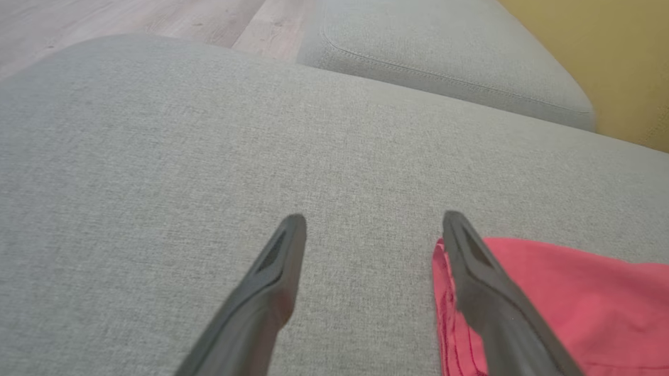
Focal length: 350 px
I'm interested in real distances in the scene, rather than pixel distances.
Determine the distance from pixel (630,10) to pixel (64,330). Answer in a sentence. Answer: The vector from pixel (630,10) to pixel (64,330) has a length of 92.7 centimetres.
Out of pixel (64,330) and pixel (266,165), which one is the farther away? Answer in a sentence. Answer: Between pixel (64,330) and pixel (266,165), the more distant from the lens is pixel (266,165).
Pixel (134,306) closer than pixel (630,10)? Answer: yes
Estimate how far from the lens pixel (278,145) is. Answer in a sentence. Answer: The picture puts pixel (278,145) at a depth of 26.6 centimetres.
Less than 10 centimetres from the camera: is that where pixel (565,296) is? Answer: no
